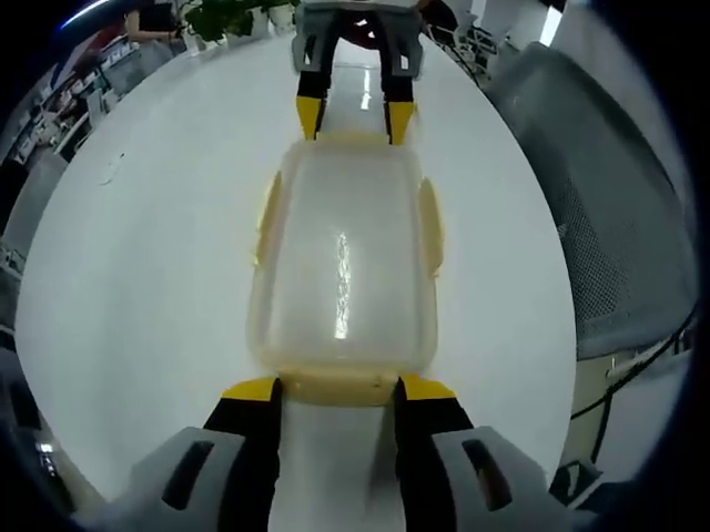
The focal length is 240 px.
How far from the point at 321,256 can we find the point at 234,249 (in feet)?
0.211

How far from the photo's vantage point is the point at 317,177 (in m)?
0.170

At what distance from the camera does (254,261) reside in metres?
0.146

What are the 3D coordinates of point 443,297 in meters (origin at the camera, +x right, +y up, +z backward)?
(0.059, -0.018, -0.140)

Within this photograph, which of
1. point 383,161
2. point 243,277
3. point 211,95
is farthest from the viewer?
point 211,95

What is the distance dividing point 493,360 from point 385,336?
0.254ft

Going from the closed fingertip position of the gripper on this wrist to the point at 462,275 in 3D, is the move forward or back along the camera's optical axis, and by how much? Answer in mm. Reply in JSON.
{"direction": "forward", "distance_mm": 21}

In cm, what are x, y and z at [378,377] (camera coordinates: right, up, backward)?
(1.5, -5.6, -11.3)

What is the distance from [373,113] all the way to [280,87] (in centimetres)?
15.3

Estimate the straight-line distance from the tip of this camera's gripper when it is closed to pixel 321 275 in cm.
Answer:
5.1

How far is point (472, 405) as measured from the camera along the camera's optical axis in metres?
0.115

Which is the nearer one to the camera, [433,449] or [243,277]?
[433,449]

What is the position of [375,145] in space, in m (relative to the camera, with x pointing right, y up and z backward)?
(0.022, 0.108, -0.186)

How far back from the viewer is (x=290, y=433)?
0.109 meters

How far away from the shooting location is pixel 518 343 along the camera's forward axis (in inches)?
5.03

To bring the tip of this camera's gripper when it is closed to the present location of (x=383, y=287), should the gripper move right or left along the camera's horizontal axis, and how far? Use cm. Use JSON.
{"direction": "right", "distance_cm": 2.2}

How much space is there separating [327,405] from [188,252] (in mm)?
148

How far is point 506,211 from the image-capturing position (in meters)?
0.167

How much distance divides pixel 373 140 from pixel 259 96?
18.5 centimetres

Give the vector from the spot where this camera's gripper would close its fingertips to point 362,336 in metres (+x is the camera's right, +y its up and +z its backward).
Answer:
(0.009, 0.014, 0.000)

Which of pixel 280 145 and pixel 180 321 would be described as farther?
pixel 280 145

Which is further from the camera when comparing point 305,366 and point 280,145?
point 280,145

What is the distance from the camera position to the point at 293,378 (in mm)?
112

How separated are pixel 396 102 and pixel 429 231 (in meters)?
0.108

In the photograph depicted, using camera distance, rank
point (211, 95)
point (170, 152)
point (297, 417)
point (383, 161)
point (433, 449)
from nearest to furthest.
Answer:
point (433, 449), point (297, 417), point (383, 161), point (170, 152), point (211, 95)

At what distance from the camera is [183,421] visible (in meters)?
0.105

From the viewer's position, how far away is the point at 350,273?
0.138 m
